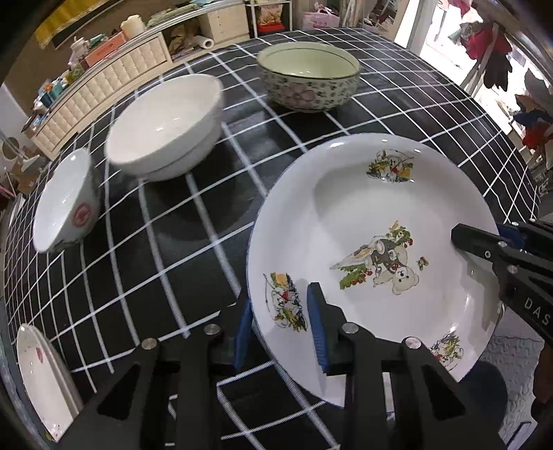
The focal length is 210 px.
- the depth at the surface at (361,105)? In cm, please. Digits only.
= 20.2
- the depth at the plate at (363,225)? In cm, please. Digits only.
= 13.8
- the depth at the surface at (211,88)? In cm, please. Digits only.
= 14.5
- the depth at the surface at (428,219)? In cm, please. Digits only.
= 13.1
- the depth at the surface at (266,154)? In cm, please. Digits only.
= 17.8
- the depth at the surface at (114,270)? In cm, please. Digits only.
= 14.7
